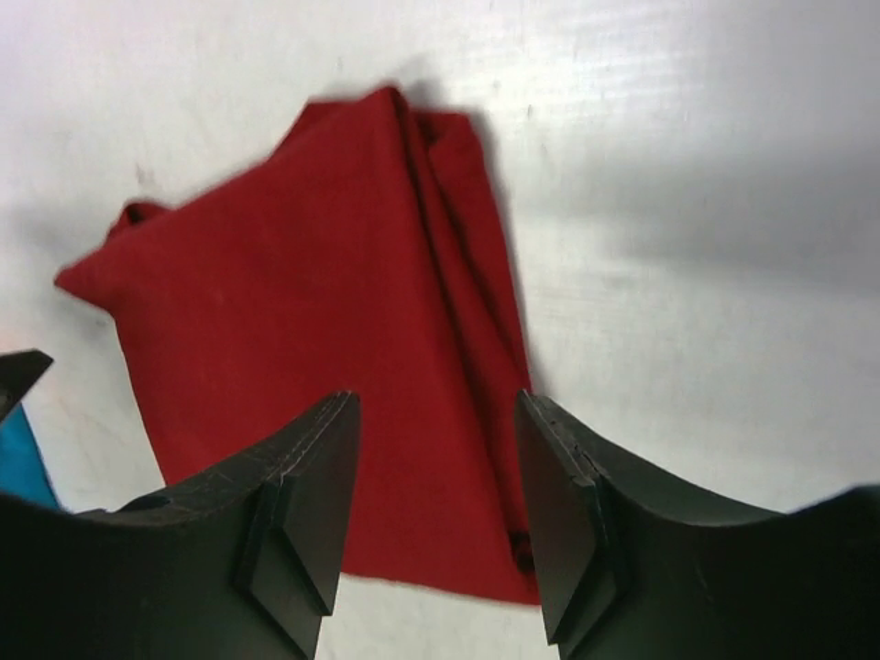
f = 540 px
How far forward, along the gripper's axis, is the red cloth near (344,267) from the tips of the jaws, in inches? Just the number. 3.3
Determine whether the gripper is lined up with the red cloth near (344,267) to a tolerance of 1.2 in. (Y/N) N.
